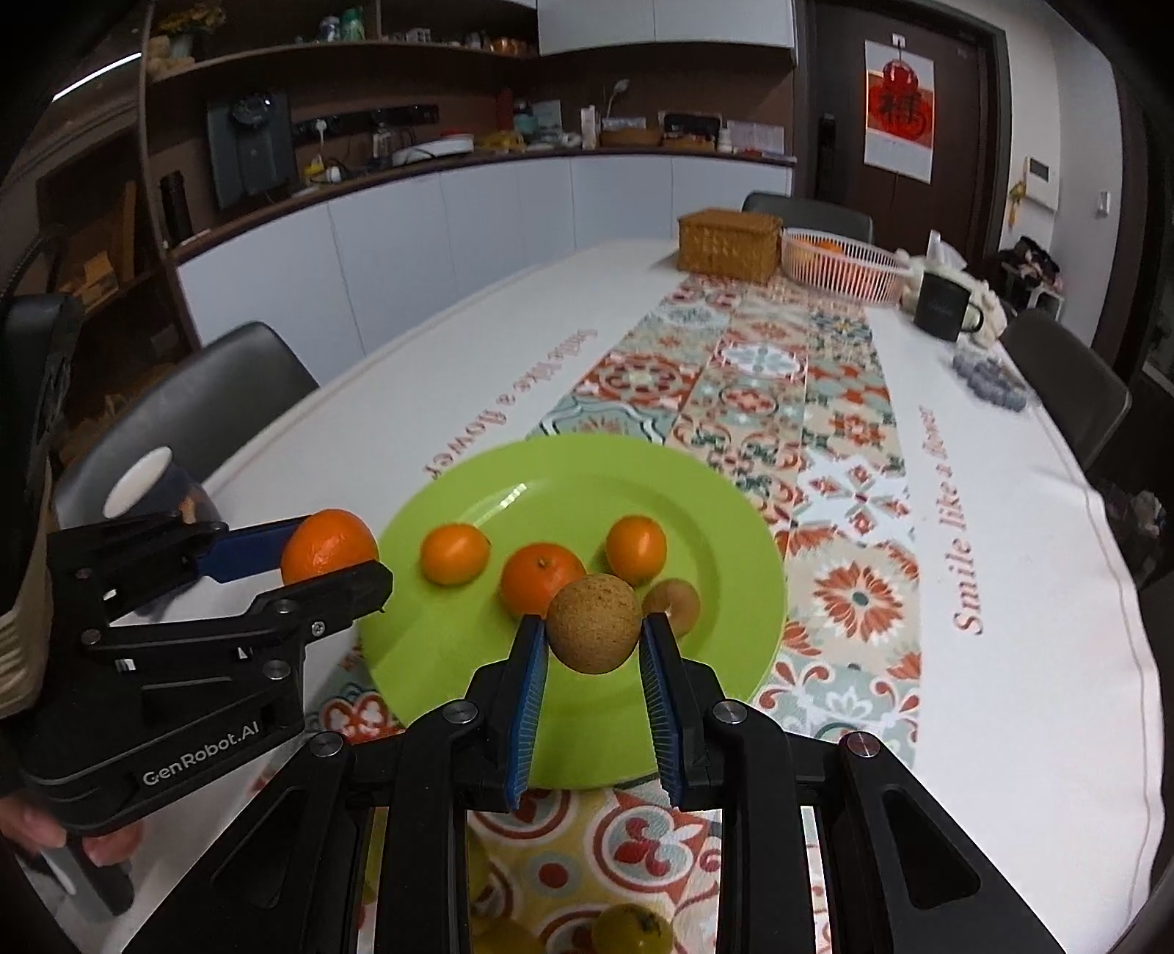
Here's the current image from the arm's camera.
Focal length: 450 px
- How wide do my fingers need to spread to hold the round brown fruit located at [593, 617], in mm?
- Something like 24mm.
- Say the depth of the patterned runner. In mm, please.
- Depth: 391mm.
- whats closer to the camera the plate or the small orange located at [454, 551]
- The small orange, it seems.
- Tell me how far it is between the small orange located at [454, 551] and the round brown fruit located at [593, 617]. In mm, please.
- 132mm or so.
